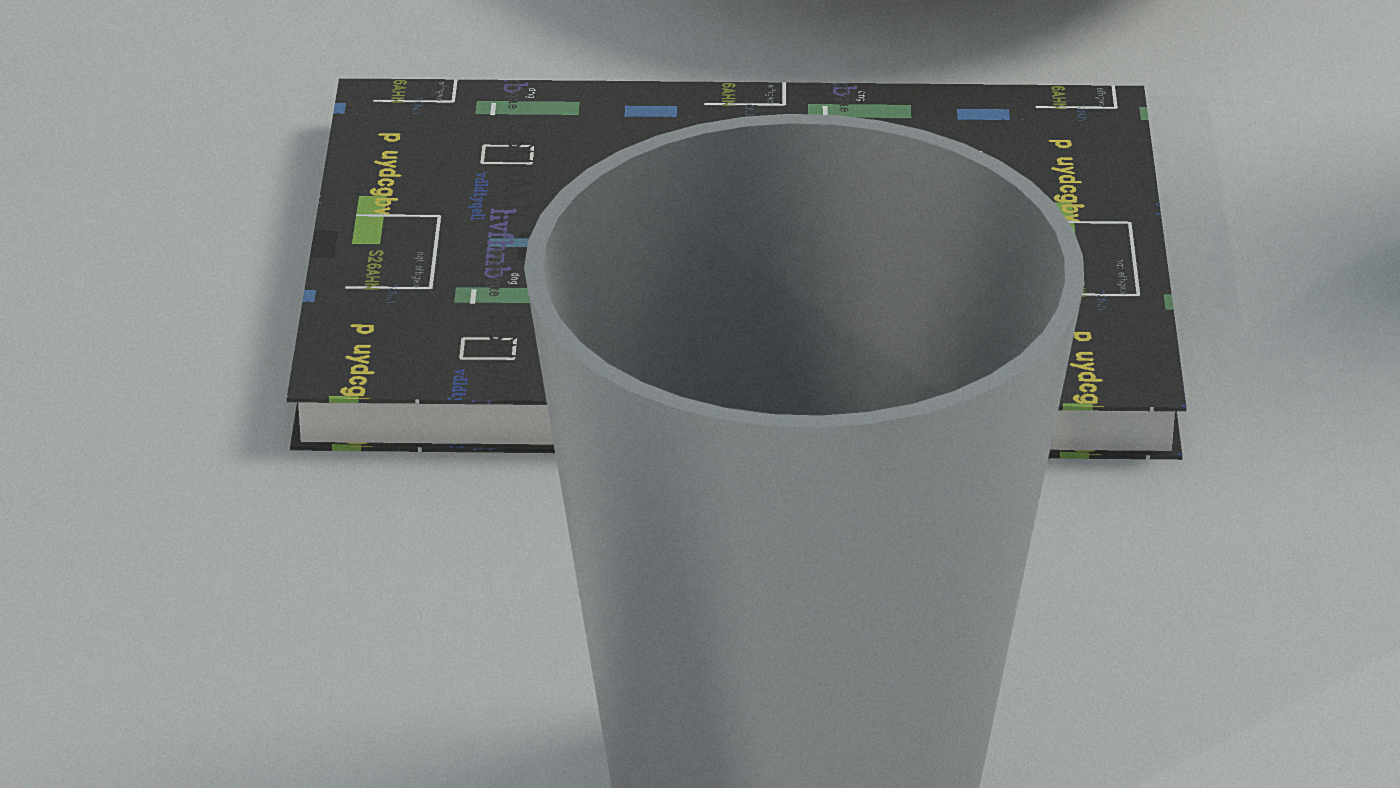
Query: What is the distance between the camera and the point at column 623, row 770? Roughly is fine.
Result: 71 centimetres.
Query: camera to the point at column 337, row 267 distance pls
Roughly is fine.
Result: Maybe 85 centimetres.
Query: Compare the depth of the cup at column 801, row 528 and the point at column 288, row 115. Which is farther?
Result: Farther: the point at column 288, row 115
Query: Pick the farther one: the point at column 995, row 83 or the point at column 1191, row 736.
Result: I'd go with the point at column 995, row 83.
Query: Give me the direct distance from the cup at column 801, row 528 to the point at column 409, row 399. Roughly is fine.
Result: Best guess: 18 centimetres.
